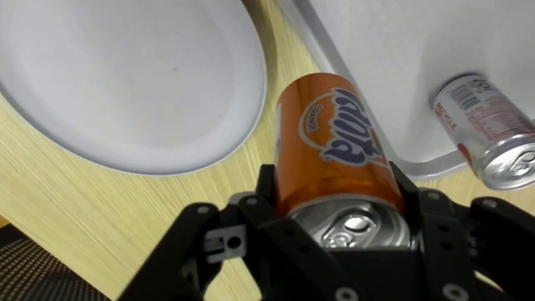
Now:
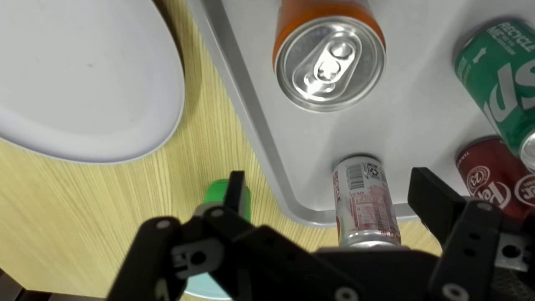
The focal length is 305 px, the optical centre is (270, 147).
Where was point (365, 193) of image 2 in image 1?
[484, 106]
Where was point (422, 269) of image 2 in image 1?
on the gripper
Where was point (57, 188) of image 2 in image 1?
[165, 212]
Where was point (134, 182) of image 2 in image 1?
[231, 184]
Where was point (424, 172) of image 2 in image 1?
on the gripper
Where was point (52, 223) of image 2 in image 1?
hidden
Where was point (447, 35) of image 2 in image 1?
out of view
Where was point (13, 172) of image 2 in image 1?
[126, 205]
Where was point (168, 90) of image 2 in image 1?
[247, 68]
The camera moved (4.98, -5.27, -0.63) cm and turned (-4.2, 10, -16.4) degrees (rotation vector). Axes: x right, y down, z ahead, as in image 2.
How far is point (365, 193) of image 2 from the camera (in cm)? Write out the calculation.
Same point in image 1: (484, 106)
Lens distortion: small
With the camera's turn undone = (484, 106) rotated by (4.2, -10, 16.4) degrees = (419, 138)
Parallax in y = 138 - 193 = -55 px
Pixels from centre = 138 - 147 = -9 px
Depth = (focal length · move down - pixels from centre · move ahead) / parallax = (305 · (-5.27) - (-9) · (-0.63)) / (-55) = (-1607.35 - 5.67) / (-55) = -1613.02 / (-55) = 29.3 cm
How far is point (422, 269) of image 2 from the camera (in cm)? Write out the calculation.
Same point in image 1: it moves with the camera, so can't triangulate
Estimated depth ≈ 8.5 cm
